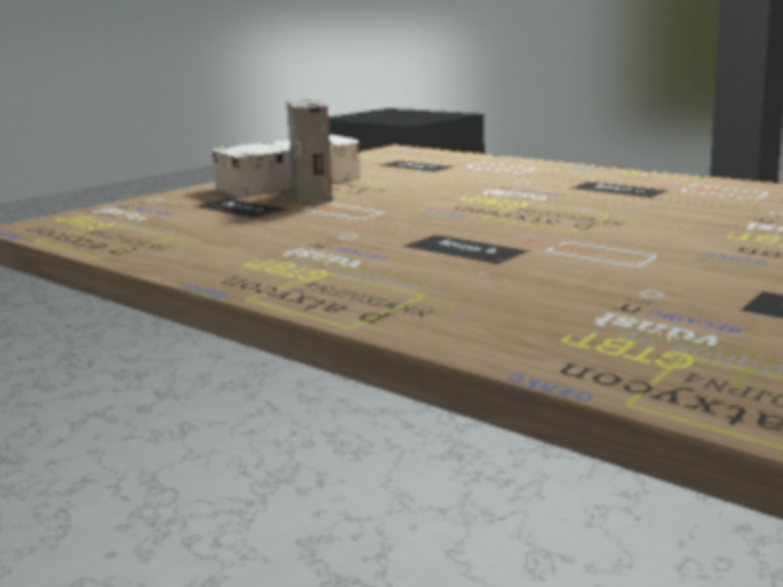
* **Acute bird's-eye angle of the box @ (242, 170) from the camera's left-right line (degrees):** 34 deg
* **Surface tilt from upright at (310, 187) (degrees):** 0 deg
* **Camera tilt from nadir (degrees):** 71 deg
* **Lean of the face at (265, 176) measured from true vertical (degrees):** 0 deg
